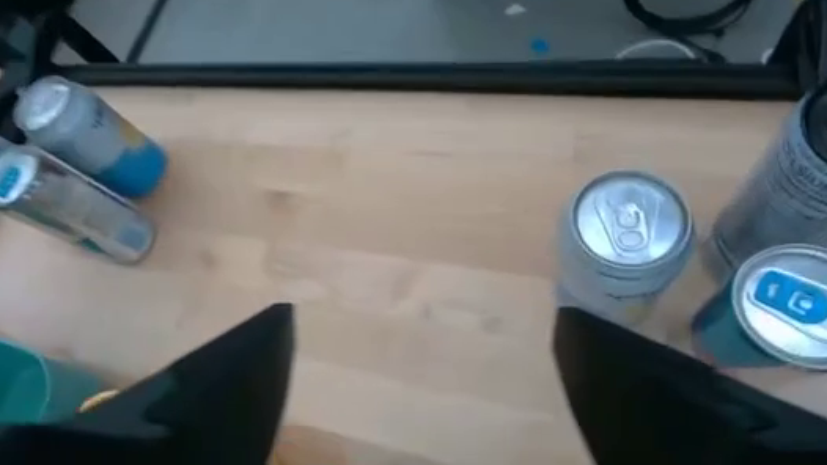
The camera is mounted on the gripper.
If the blue-tabbed can at <796, 310> were pushed farther away from the gripper in the camera view, which side of the gripper would it end up on, left or right?
Right
Which side edge, right or left, would the silver-topped can at <629, 231> leave the frame through if it took the longest horizontal path out?
Left
Moving the blue-tabbed can at <796, 310> only sideways to close the gap with the silver-topped can at <629, 231>, does it go left or right?
Left
